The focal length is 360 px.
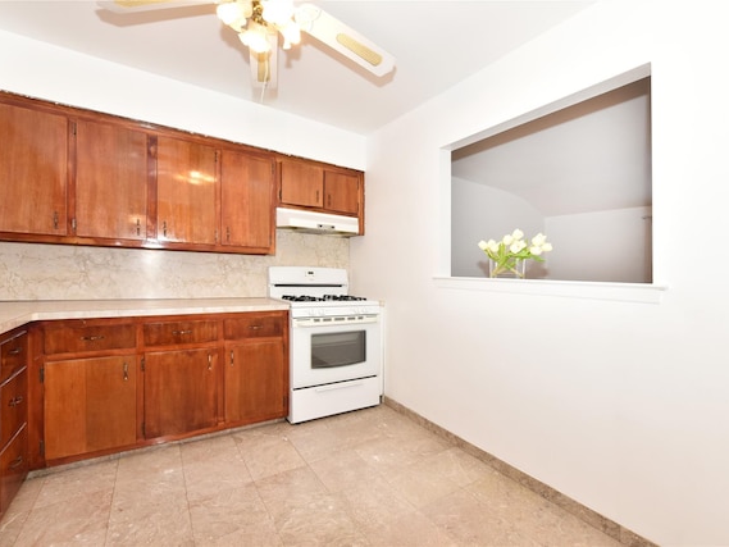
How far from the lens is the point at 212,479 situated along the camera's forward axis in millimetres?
2140

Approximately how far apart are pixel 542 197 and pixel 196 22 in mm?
3336

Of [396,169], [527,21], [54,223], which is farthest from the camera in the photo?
[396,169]

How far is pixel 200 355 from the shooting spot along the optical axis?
103 inches

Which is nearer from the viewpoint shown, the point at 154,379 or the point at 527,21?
the point at 527,21

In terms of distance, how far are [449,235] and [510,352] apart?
3.36 feet

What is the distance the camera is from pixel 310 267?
370cm

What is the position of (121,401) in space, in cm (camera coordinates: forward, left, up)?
(236, 156, -82)

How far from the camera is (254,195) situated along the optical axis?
122 inches

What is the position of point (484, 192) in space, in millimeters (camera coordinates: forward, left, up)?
(3873, -1323, 885)

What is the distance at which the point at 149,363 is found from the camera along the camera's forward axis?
8.01 feet

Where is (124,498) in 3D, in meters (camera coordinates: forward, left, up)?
(1.96, 1.28, -1.20)

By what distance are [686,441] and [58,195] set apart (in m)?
3.69

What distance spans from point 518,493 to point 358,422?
4.32ft

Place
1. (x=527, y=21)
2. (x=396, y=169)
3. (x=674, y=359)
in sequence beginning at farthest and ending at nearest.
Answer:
(x=396, y=169) → (x=527, y=21) → (x=674, y=359)

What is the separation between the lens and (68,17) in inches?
83.3

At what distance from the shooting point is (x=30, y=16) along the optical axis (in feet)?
6.95

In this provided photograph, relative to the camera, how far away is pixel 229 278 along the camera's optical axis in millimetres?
3339

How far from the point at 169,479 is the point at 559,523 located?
214cm

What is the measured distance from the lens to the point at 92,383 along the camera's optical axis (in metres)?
2.29

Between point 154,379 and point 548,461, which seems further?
point 154,379

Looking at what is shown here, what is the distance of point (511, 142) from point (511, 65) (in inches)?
39.0
